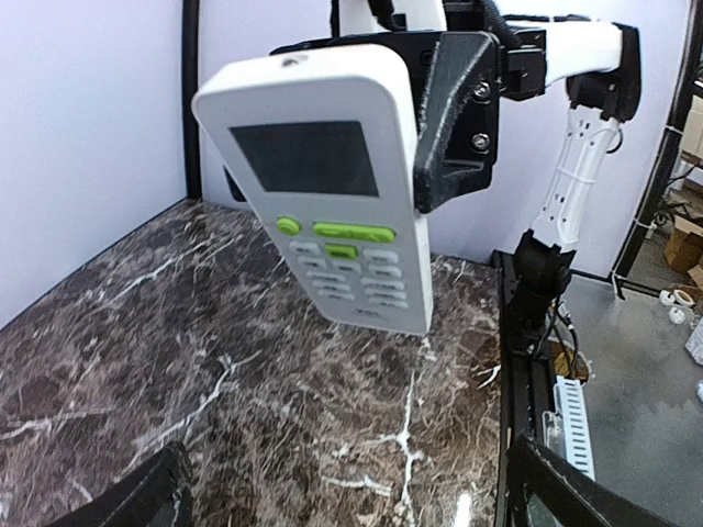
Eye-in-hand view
**Give me the depth of pixel 212,211. Roughly is fine. Reply in plain English.**
The camera is 80 cm from pixel 212,211.

**Estimate the true distance between pixel 615,186 and pixel 160,423. Roughly is fine. Reply in plain English.**
Just about 84 cm.

**How far do you reckon pixel 632,103 is from pixel 59,383? Roughly is fine. Reply in plain English.**
Around 79 cm.

**Determine the distance from pixel 212,211 to pixel 84,71. Roughly is fine. Reply in plain English.**
Just about 41 cm.

**What is the depth value of pixel 632,103? Roughly is fine. Reply in plain English.**
I'd say 33 cm.

**20 cm — is pixel 160,423 closer than that to the camera? Write 1 for yes and 0 for no.**
0

**In terms of distance from the camera, does pixel 84,71 exceed pixel 59,383? Write 1 for yes and 0 for no.**
1

**Say which is nearer to the lens: pixel 515,392 or pixel 615,186. Reply in plain English.**
It looks like pixel 515,392 is nearer.

